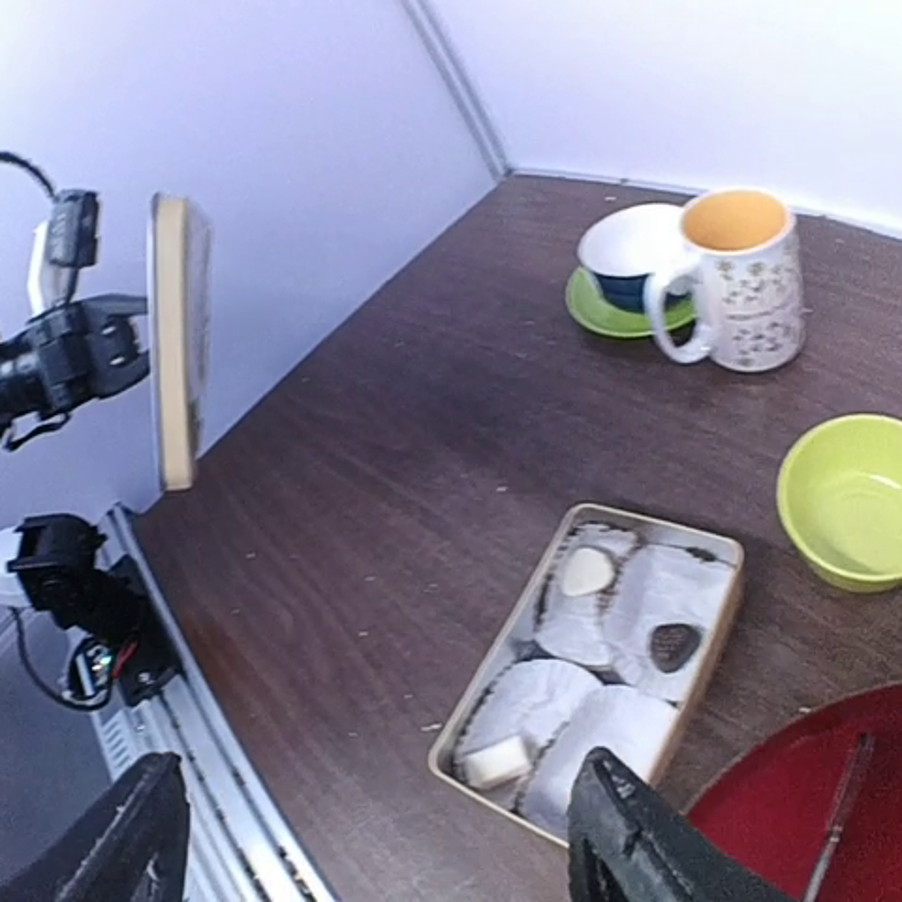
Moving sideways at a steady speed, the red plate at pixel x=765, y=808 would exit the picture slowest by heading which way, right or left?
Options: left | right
left
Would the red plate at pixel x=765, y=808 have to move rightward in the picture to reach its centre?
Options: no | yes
no
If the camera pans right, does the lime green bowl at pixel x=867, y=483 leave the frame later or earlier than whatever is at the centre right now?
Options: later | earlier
later
